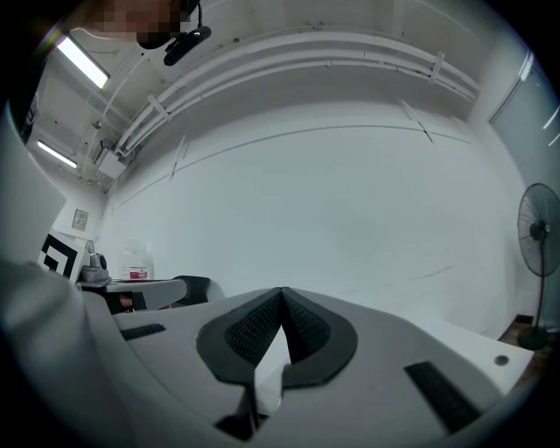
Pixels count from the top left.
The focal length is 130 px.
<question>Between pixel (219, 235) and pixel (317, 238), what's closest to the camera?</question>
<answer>Pixel (317, 238).</answer>
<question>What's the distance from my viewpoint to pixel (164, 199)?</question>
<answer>Approximately 107.3 cm.</answer>
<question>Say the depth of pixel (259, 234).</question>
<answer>Approximately 75.8 cm.</answer>
